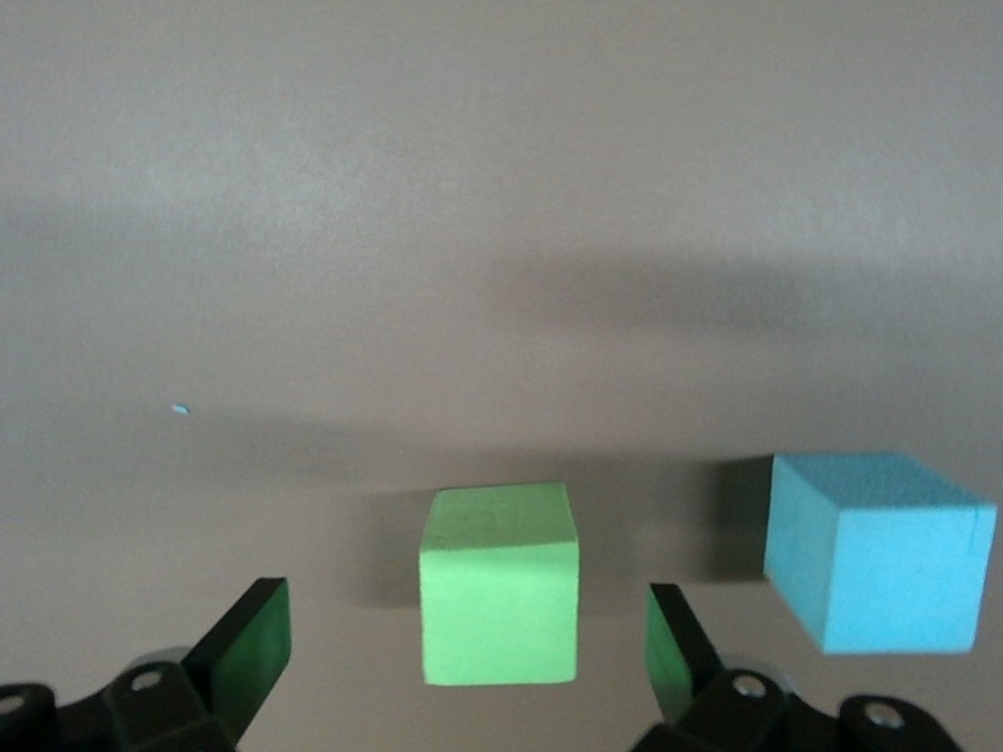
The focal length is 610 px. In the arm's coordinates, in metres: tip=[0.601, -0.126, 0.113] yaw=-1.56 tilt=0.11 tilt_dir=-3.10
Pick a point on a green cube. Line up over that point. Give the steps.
Green cube: at (499, 544)
Spot straight below the gripper: (482, 466)
Gap right in the picture ≈ 0.008 m
Gap up in the picture ≈ -0.012 m
Picture right, in the arm's axes = (cos(yaw), sin(yaw)) = (cos(-1.56), sin(-1.56)) = (0.011, -1.000)
Picture up, in the arm's axes = (-sin(yaw), cos(yaw)) = (1.000, 0.011)
Move = gap right × picture right + gap up × picture up = 0.008 × (0.011, -1.000) + (-0.012) × (1.000, 0.011) = (-0.012, -0.008) m
Goal = tip + move = (0.601, -0.126) + (-0.012, -0.008) = (0.589, -0.134) m
Length of the move = √((-0.012)² + (-0.008)²) = 0.014 m
Lined up to begin with (within 0.02 m)? 0.014 < 0.02, so yes
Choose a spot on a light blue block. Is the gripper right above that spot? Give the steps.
Light blue block: at (879, 544)
Spot straight below the gripper: (482, 466)
Gap right in the picture ≈ 0.151 m
Gap up in the picture ≈ -0.016 m
Picture right, in the arm's axes = (cos(yaw), sin(yaw)) = (cos(-1.56), sin(-1.56)) = (0.011, -1.000)
Picture up, in the arm's axes = (-sin(yaw), cos(yaw)) = (1.000, 0.011)
Move = gap right × picture right + gap up × picture up = 0.151 × (0.011, -1.000) + (-0.016) × (1.000, 0.011) = (-0.014, -0.151) m
Goal = tip + move = (0.601, -0.126) + (-0.014, -0.151) = (0.587, -0.277) m
Length of the move = √((-0.014)² + (-0.151)²) = 0.152 m
Lined up (within 0.02 m)? 0.152 ≥ 0.02, so no
